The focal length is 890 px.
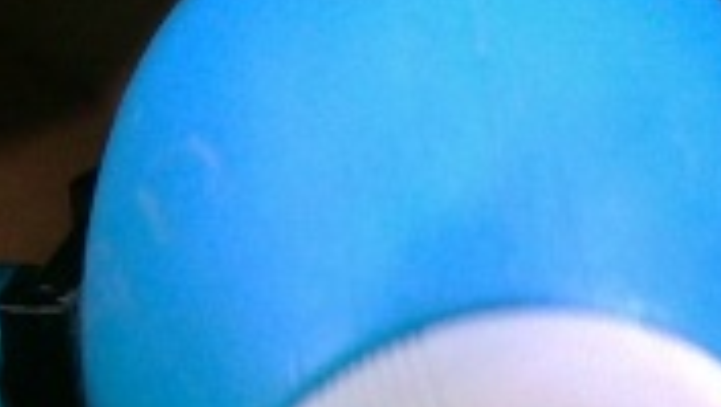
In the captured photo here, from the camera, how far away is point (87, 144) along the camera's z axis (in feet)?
0.629

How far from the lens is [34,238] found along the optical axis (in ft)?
0.480

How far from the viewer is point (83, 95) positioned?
21.0 centimetres

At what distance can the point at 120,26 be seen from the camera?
208 mm
